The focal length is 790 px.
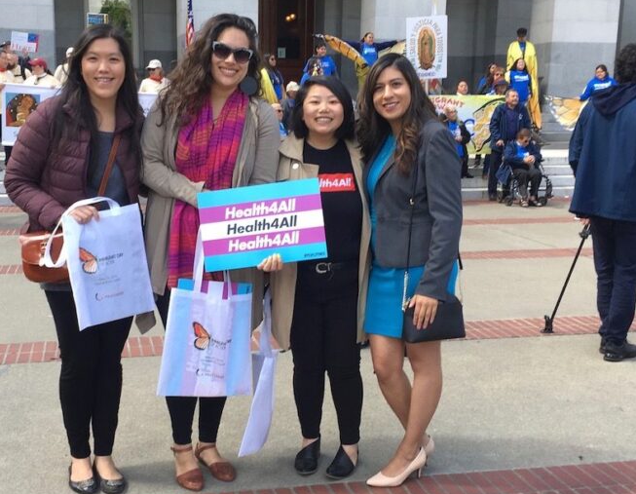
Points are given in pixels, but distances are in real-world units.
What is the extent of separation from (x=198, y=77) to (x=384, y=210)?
38.1 inches

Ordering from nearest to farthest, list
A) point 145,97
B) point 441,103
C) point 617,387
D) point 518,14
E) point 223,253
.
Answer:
1. point 223,253
2. point 617,387
3. point 145,97
4. point 441,103
5. point 518,14

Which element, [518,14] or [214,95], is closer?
[214,95]

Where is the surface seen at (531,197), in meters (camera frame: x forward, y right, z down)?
(12.75, 3.36, -0.78)

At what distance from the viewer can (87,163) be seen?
3287mm

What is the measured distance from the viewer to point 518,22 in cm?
2266

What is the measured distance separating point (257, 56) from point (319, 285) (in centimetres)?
103

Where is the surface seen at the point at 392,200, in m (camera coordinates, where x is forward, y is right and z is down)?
(3.40, 0.32, -0.20)

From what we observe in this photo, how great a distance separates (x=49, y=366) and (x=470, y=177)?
34.5 ft

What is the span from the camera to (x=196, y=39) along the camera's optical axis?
337 cm

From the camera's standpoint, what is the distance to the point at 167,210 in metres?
3.36

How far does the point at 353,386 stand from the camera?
3639mm

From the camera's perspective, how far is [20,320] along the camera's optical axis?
19.7 feet

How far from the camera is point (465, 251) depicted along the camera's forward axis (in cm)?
909

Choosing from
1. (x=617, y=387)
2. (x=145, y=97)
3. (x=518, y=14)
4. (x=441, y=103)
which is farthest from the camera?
(x=518, y=14)

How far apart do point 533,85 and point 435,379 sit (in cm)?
1487

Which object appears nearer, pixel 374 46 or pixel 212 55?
pixel 212 55

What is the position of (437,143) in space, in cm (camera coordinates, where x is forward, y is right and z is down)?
(331, 49, -42)

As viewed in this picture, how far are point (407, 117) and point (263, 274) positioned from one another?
0.92 metres

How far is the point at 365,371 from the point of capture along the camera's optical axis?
5.23m

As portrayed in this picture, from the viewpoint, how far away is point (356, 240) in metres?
3.49

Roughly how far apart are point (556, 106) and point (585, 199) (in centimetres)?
1185

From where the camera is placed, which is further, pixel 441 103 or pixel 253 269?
pixel 441 103
